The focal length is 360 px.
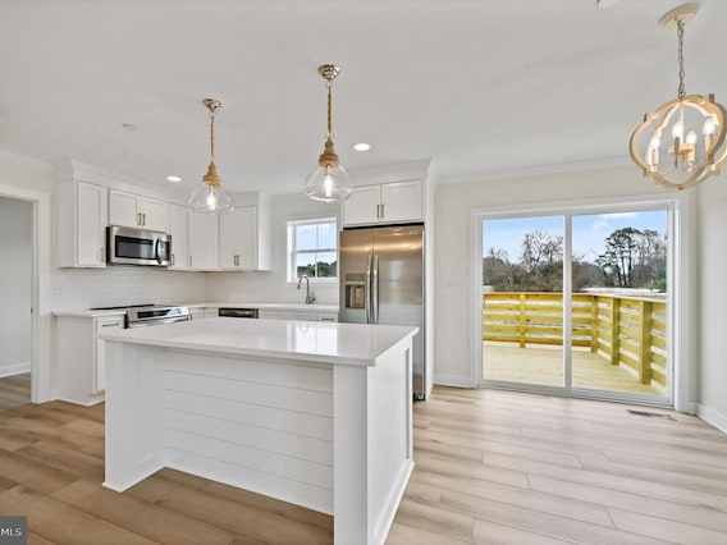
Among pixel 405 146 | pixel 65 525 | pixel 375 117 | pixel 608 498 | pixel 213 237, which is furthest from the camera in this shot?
pixel 213 237

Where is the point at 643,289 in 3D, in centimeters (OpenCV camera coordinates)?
(270, 17, 360)

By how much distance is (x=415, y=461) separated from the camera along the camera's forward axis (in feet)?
7.82

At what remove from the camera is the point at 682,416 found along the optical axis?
10.8 ft

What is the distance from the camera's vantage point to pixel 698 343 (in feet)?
11.0

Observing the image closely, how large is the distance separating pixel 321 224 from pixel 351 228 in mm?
1008

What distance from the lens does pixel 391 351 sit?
1.69 meters

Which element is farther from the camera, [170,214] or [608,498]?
[170,214]

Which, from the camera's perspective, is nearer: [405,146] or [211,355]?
[211,355]

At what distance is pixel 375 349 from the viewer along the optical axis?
1.61 meters

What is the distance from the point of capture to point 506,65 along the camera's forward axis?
1.98 metres

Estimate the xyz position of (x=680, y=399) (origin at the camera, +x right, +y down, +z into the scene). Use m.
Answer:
(2.86, 1.15, 3.38)

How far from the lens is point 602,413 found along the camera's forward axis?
3.29m

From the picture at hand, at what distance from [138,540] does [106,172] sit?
11.5 ft

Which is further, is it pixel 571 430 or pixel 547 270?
pixel 547 270

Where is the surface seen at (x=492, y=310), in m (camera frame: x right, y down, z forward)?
(1.42, 0.42, 4.06)

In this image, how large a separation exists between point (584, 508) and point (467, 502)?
0.59m

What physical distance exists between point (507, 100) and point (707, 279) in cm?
247

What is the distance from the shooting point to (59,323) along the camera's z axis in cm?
345

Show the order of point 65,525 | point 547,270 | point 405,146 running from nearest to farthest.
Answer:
1. point 65,525
2. point 405,146
3. point 547,270

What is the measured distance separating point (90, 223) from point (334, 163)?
10.2 ft

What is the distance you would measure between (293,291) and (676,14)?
4.21 m

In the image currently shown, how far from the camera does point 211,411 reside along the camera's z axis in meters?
2.07
